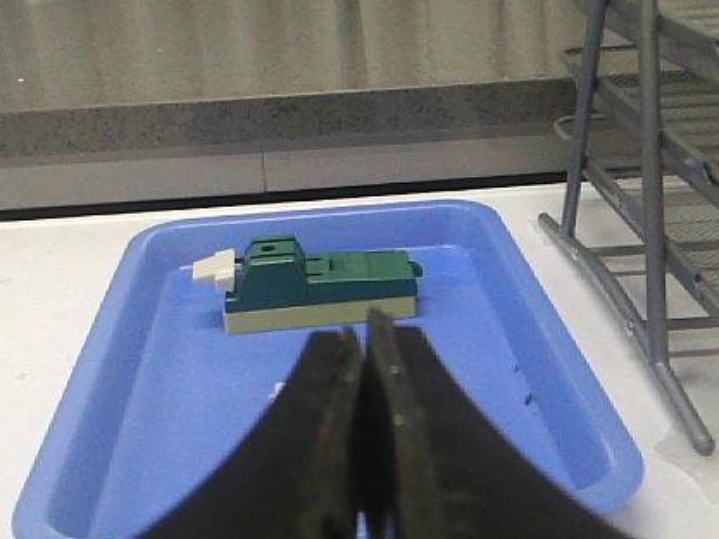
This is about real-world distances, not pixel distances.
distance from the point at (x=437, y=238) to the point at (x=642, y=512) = 28.1 cm
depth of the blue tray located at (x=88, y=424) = 42.0 cm
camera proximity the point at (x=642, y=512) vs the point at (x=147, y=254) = the point at (x=642, y=512)
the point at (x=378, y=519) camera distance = 10.5 cm
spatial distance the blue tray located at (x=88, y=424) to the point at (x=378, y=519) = 34.4 cm
